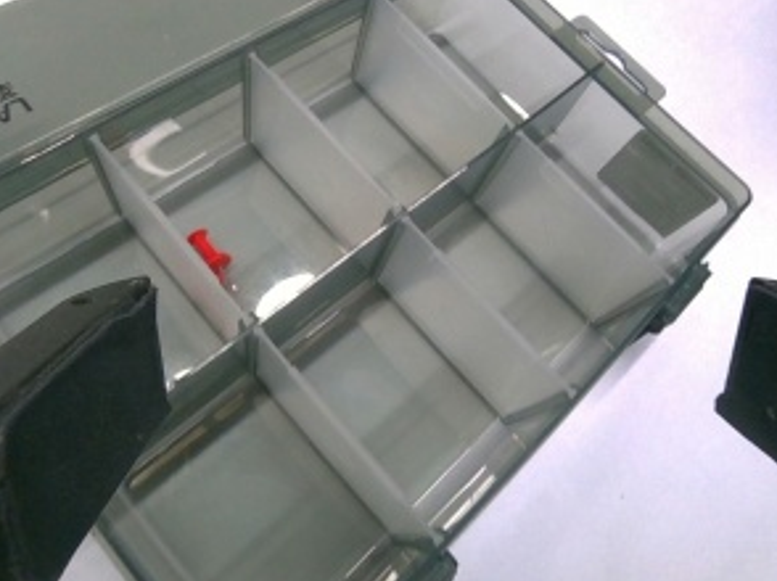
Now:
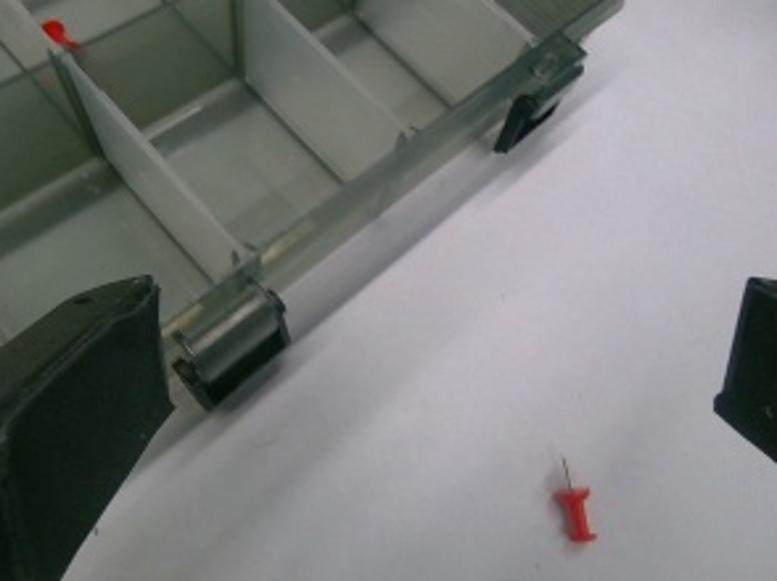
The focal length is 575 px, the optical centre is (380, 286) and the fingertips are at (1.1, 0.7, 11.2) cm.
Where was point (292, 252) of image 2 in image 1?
[472, 514]
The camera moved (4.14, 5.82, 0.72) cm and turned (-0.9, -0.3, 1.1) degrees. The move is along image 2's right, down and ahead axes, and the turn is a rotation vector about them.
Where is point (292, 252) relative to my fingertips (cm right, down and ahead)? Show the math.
Match in image 1: (472, 514)
Lens distortion: small
Without the rotation = (472, 514) rotated by (0.9, 0.3, -1.1) degrees = (479, 502)
Parallax in y = 502 - 252 = 250 px
Pixels from centre = 502 - 286 = 216 px
Depth = (focal length * move down - pixels from centre * move ahead) / parallax = (575 * 5.82 - 216 * 0.72) / 250 = (3346.5 - 155.52) / 250 = 3190.98 / 250 = 12.8 cm
Right of the camera = (x - centre x) * depth / focal length = (292 - 380) * 12.8 / 575 = -2.0 cm
Down from the camera = (y - centre y) * depth / focal length = (252 - 286) * 12.8 / 575 = -0.8 cm
From the fingertips = (right, down, depth) - fingertips = (-2.0, -0.8, 12.8) - (1.1, 0.7, 11.2) = (-3.1, -1.5, 1.6) cm
If I closed now, would that point be between the fingertips? no
